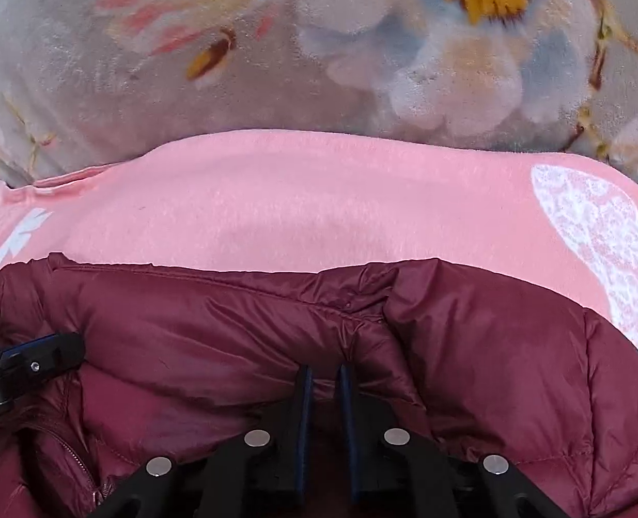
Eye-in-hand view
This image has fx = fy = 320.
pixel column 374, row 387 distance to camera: 10.1 cm
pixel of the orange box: orange box not visible
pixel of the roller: not in frame
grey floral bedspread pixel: column 326, row 53
